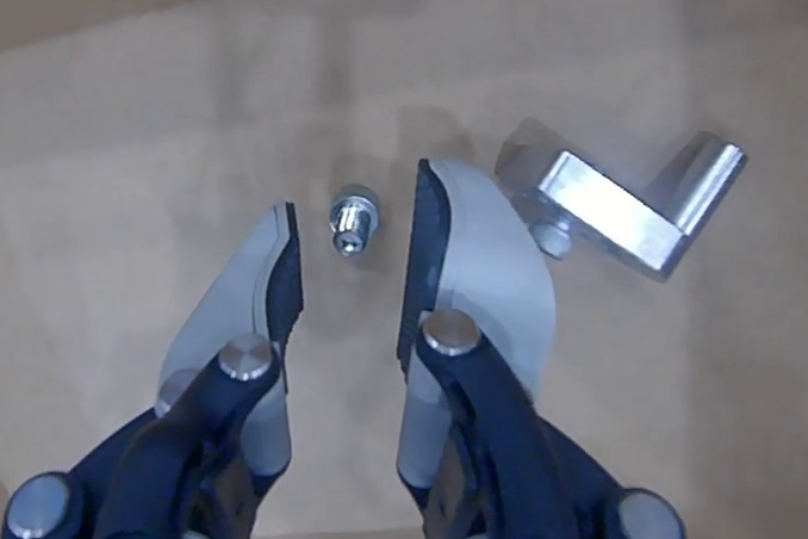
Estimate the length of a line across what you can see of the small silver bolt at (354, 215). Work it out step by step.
Real span ~ 1.7 cm
Edges: (354, 185), (354, 256)
Span in the image = 256 - 185 = 71 px
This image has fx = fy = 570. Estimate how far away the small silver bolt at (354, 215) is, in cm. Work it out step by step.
Depth = focal length * real span / span in the image = 570 * 1.7 / 71 = 13.6 cm
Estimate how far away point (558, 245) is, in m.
0.12
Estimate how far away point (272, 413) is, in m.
0.09
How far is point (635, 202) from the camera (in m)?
0.11
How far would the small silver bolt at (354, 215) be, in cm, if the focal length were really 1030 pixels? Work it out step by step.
Depth = focal length * real span / span in the image = 1030 * 1.7 / 71 = 24.7 cm
